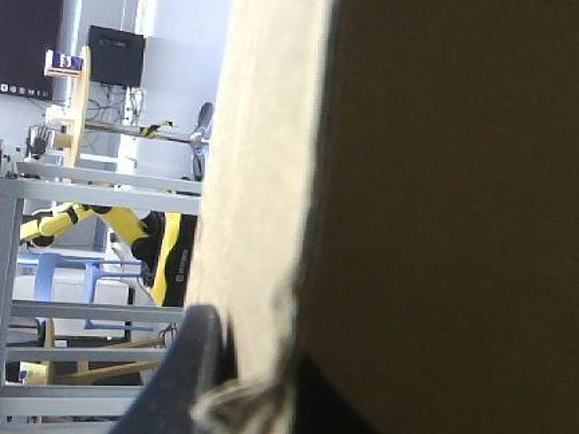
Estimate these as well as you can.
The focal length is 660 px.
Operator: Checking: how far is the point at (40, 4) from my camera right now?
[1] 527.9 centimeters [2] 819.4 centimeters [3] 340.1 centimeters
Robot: [1]
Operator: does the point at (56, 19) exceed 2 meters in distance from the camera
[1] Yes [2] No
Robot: [1]
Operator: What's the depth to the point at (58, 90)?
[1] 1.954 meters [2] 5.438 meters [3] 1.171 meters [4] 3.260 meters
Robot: [2]
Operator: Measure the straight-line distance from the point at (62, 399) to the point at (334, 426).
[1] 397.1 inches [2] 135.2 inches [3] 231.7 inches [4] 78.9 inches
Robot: [4]
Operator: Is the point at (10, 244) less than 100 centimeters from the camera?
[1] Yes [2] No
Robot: [2]
